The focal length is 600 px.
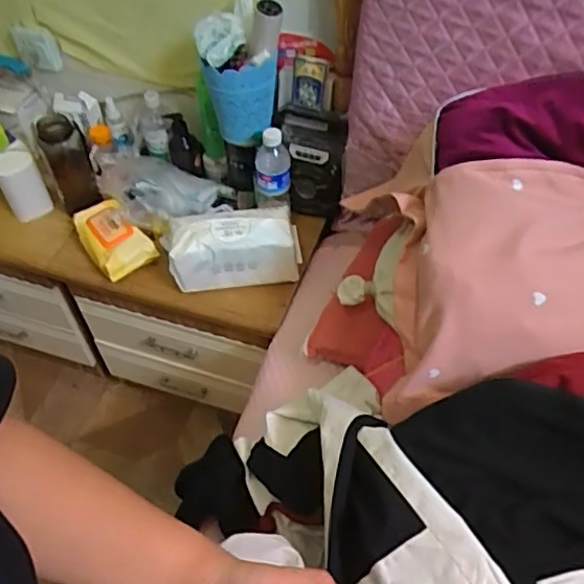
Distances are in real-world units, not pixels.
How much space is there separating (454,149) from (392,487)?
39.7 centimetres

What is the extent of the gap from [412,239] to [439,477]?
0.30m

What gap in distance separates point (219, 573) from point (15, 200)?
1000 mm

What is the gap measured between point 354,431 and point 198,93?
733mm

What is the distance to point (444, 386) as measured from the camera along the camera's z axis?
69.9 cm

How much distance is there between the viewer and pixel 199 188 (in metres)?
1.19

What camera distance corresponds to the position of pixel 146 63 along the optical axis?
119.0 cm

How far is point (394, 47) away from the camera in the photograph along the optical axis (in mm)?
908

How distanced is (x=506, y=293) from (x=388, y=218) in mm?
446

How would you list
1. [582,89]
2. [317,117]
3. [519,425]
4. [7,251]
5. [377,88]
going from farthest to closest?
[7,251]
[317,117]
[377,88]
[582,89]
[519,425]

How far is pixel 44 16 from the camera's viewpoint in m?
1.18

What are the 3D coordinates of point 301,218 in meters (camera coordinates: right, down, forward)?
(0.020, -0.147, 1.189)

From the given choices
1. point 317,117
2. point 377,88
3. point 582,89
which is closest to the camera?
point 582,89

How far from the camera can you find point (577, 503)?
58.6cm

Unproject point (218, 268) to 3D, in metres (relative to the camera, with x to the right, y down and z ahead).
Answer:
(-0.127, -0.041, 1.029)

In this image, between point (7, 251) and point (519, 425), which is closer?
point (519, 425)

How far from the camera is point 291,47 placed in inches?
41.98

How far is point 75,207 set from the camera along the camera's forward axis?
117.5 centimetres

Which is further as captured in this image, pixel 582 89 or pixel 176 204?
pixel 176 204

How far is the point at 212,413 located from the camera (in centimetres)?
139.5

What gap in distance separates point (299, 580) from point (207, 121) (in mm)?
926

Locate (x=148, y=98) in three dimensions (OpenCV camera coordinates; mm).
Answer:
(-290, -389, 1199)
